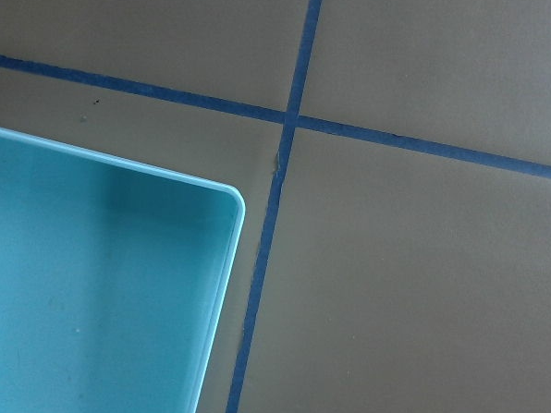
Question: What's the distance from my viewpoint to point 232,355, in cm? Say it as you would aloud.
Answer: thirty-eight centimetres

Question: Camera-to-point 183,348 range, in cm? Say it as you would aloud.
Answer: thirty-eight centimetres

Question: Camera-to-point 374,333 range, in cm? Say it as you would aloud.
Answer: thirty-eight centimetres

